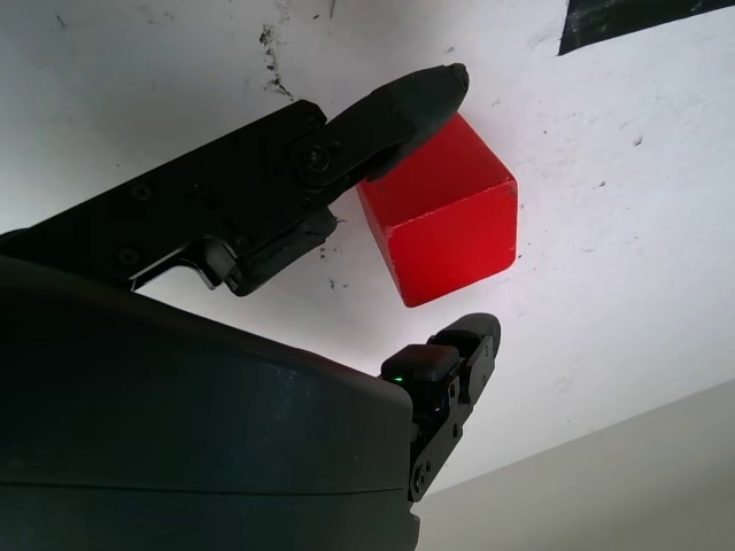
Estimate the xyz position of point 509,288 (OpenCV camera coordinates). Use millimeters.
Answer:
(84, 7, 287)

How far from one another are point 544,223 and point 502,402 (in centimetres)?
24.7

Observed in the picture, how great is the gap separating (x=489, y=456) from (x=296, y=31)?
55.9 cm

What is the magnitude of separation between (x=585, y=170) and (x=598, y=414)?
1.547ft

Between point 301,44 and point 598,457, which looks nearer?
point 301,44

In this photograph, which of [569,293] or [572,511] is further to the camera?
[572,511]

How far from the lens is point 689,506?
841 mm

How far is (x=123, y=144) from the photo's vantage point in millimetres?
147

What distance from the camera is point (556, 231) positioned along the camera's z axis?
0.843 ft

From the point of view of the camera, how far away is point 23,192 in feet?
0.486

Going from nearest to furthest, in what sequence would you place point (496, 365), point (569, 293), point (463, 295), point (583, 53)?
point (583, 53) → point (463, 295) → point (569, 293) → point (496, 365)

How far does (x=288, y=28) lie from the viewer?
136mm

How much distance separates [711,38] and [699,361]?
49.5 cm

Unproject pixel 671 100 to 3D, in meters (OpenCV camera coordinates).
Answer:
(0.138, -0.083, 0.209)

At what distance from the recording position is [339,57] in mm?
148

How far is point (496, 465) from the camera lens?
2.036 feet

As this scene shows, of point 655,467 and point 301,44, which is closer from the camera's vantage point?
point 301,44

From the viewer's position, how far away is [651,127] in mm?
219

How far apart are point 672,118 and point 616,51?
0.211 feet

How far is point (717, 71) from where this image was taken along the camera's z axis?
0.673 feet

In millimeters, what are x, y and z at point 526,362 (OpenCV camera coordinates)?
(127, 73, 384)

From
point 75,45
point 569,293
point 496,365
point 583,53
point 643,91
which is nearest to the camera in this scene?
point 75,45

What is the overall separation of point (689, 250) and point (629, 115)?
0.573 feet
